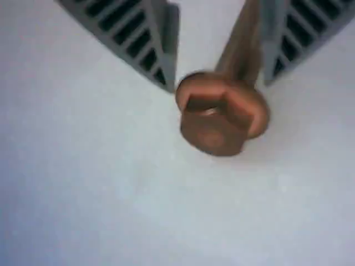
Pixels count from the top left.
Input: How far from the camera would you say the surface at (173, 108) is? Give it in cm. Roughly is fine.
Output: 14
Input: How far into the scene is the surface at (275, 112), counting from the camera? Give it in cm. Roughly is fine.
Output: 14
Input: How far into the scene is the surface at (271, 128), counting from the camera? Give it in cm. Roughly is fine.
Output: 14
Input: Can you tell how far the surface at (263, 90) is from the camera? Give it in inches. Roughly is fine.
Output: 5
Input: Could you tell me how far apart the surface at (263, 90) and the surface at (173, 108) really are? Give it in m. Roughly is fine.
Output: 0.05
